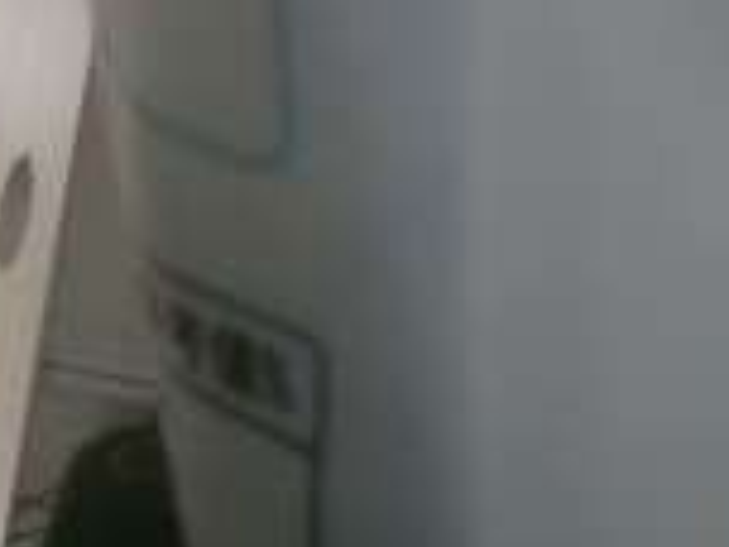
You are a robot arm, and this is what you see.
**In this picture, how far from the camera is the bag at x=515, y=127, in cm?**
4.4

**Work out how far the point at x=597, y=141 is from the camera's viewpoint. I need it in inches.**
1.8

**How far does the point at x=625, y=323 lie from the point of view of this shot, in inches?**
1.9

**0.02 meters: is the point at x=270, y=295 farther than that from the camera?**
Yes

